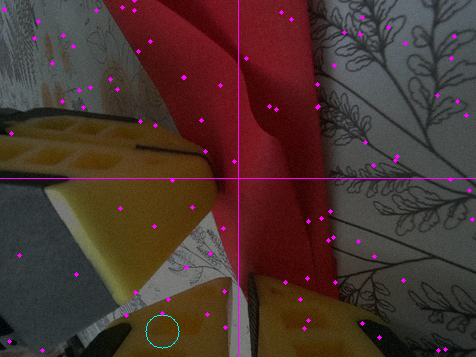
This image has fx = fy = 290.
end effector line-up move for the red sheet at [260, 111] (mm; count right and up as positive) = (4, 56)
